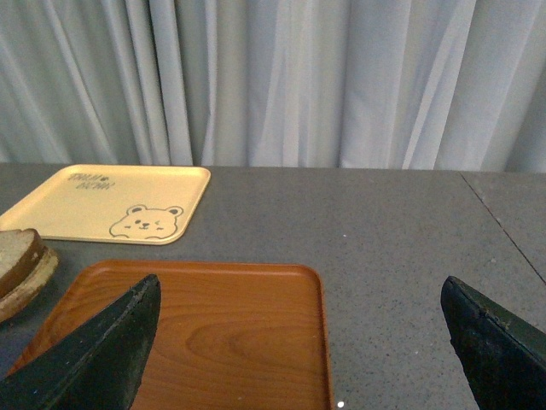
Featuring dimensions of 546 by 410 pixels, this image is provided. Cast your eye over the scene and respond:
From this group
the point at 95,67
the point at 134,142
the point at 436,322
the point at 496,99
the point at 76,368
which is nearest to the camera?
the point at 76,368

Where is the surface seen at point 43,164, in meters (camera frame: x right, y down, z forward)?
(-0.502, -0.097, 0.735)

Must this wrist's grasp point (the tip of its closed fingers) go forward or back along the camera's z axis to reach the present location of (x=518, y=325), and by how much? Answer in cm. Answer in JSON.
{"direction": "back", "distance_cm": 2.4}

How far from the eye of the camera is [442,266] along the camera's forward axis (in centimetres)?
45.8

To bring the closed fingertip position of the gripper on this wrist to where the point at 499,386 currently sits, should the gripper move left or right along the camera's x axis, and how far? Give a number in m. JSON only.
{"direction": "right", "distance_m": 0.044}

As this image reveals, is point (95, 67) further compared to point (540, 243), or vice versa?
point (95, 67)

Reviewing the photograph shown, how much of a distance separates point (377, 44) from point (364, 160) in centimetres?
21.4

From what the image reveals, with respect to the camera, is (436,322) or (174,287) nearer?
(436,322)

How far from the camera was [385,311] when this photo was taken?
0.40 meters

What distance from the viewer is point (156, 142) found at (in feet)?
2.27

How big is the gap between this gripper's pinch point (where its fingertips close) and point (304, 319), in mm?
303

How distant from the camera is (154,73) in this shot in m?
0.61

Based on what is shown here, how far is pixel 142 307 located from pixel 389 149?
63.3 cm

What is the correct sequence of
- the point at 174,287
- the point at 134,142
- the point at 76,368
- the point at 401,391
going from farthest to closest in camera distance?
the point at 134,142
the point at 174,287
the point at 401,391
the point at 76,368

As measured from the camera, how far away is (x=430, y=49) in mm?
536

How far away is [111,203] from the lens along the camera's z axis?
0.60 meters

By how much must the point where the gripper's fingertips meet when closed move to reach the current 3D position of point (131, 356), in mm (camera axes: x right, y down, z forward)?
(-42, 14, -18)

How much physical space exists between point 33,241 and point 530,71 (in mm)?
778

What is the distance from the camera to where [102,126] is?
691mm

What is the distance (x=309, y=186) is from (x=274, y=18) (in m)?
0.29

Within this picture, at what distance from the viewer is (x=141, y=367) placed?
0.09 m

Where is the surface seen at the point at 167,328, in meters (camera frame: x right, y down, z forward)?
(-0.117, 0.133, 0.377)

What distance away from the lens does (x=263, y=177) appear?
2.225 ft

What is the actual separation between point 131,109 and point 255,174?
26.8cm

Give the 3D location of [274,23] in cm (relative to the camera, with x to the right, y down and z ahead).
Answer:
(0.2, -30.0, 54.5)

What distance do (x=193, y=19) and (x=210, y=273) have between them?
1.383ft

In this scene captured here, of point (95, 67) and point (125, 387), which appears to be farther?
point (95, 67)
